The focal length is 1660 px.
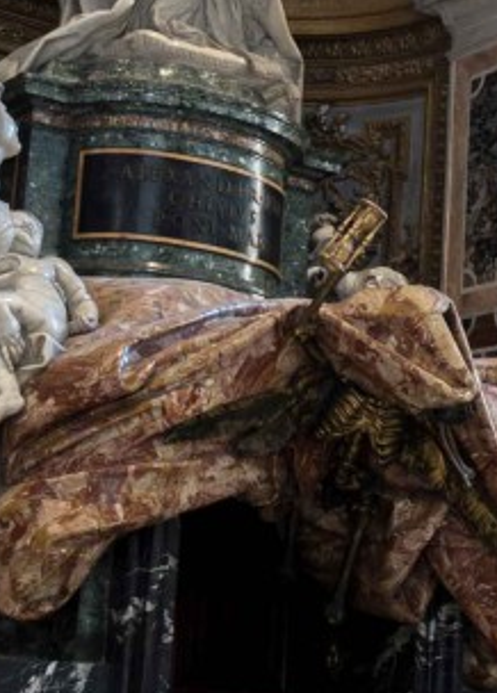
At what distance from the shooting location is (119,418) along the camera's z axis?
510 centimetres

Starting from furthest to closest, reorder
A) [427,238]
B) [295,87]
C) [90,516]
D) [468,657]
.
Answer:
1. [427,238]
2. [295,87]
3. [468,657]
4. [90,516]

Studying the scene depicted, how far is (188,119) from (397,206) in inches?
89.4

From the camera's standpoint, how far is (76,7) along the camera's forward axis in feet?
23.0

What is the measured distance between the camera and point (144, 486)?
5.11 m

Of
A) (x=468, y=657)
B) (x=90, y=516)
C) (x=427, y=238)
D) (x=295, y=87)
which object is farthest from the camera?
(x=427, y=238)

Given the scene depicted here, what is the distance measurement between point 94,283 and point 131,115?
0.84m

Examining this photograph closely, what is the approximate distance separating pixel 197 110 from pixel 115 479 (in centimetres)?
202

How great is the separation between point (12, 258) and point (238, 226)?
4.56 ft

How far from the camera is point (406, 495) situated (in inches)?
220

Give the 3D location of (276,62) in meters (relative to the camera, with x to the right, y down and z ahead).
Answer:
(0.12, -1.20, 7.11)

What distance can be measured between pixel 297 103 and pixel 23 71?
46.1 inches

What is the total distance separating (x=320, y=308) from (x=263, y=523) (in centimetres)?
141

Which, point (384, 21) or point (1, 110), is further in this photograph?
point (384, 21)

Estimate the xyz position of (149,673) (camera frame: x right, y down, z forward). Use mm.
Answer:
(-308, 1017, 5110)

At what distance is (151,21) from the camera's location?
7034 millimetres

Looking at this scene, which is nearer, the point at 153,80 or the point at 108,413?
the point at 108,413

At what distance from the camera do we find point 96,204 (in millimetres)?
6503

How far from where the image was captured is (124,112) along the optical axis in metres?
6.54

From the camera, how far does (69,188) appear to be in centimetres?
656

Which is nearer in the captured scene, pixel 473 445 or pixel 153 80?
pixel 473 445

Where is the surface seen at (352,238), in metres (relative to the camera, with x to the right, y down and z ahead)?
(0.39, -0.40, 6.26)

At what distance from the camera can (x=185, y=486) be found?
205 inches
